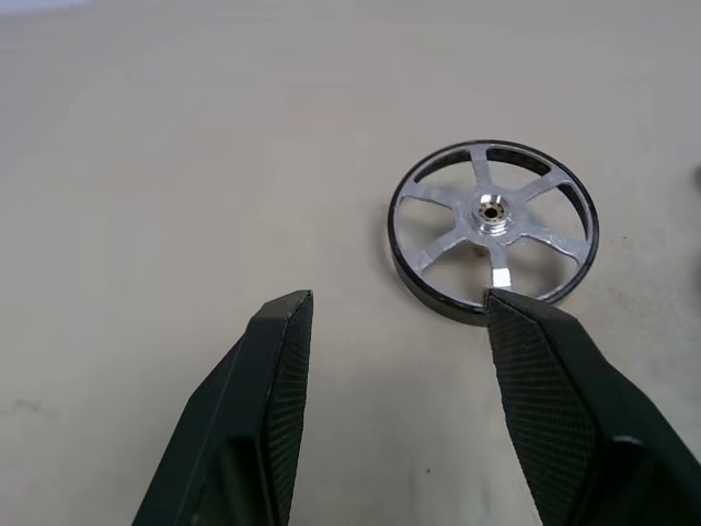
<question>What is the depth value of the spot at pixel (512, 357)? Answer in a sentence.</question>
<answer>The z-distance from the camera to the spot at pixel (512, 357) is 8.8 centimetres.</answer>
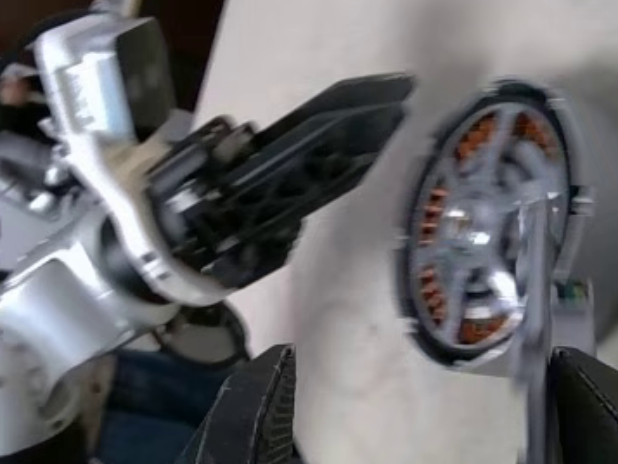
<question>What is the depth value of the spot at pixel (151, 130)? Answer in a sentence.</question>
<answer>The z-distance from the camera to the spot at pixel (151, 130) is 23.9 centimetres.</answer>
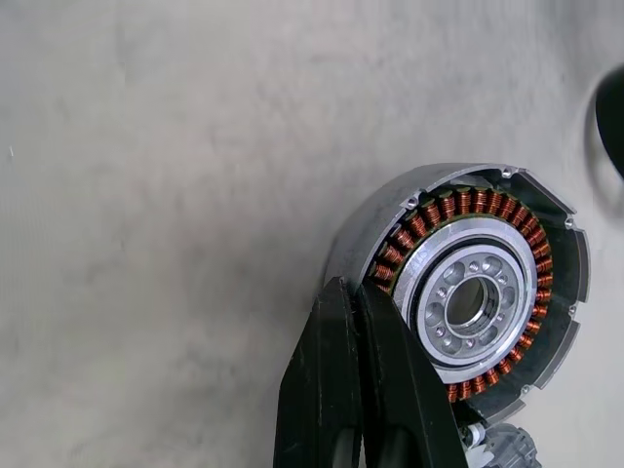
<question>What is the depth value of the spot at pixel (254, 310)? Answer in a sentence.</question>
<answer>The z-distance from the camera to the spot at pixel (254, 310) is 11.4 centimetres.</answer>
